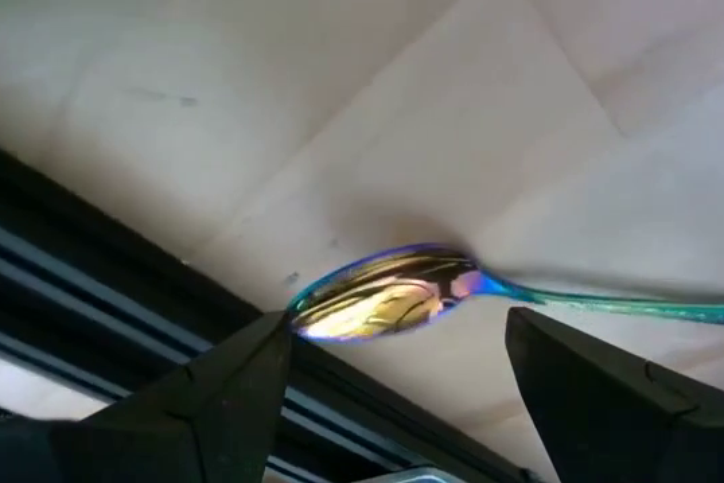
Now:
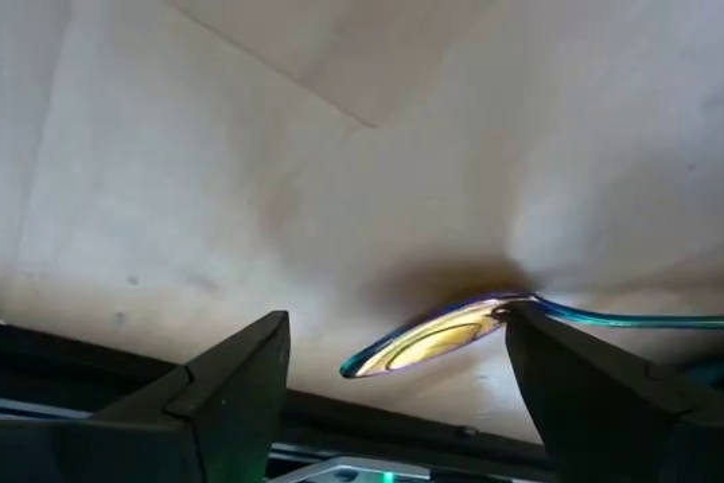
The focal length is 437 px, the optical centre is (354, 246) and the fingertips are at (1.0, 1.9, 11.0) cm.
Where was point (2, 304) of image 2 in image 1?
[198, 246]
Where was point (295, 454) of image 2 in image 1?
[384, 454]
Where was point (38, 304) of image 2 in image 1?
[228, 252]
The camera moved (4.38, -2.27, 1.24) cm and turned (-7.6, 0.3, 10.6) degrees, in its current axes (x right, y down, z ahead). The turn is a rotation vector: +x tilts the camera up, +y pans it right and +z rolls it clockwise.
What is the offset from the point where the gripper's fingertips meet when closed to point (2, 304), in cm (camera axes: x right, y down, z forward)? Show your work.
In image 1: (198, 246)
Lens distortion: small
Without the rotation = (198, 246) rotated by (7.6, -0.3, -10.6) degrees = (192, 217)
Shift in x = 192 - 2 = 190 px
Pixels from centre = 192 - 354 = -162 px
Depth = (focal length * move right - pixels from centre * move ahead) / shift = (437 * 4.38 - (-162) * 1.24) / 190 = (1914.06 - (-200.88)) / 190 = 2114.94 / 190 = 11.1 cm
Right of the camera: about -9.1 cm
Down from the camera: about 1.5 cm
Offset = (right, down, depth) - fingertips = (-9.1, 1.5, 11.1) - (1.0, 1.9, 11.0) = (-10.1, -0.4, 0.1) cm
If I closed now, would that point be between the fingertips? no
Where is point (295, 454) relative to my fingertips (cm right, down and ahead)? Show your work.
In image 1: (384, 454)
Lens distortion: small
Without the rotation = (384, 454) rotated by (7.6, -0.3, -10.6) degrees = (411, 379)
Shift in x = 411 - 295 = 116 px
Pixels from centre = 411 - 354 = 57 px
Depth = (focal length * move right - pixels from centre * move ahead) / shift = (437 * 4.38 - 57 * 1.24) / 116 = (1914.06 - 70.68) / 116 = 1843.38 / 116 = 15.9 cm
Right of the camera = (x - centre x) * depth / focal length = (295 - 354) * 15.9 / 437 = -2.1 cm
Down from the camera = (y - centre y) * depth / focal length = (454 - 246) * 15.9 / 437 = 7.6 cm
Offset = (right, down, depth) - fingertips = (-2.1, 7.6, 15.9) - (1.0, 1.9, 11.0) = (-3.1, 5.7, 4.9) cm
If I closed now, would that point be between the fingertips? no
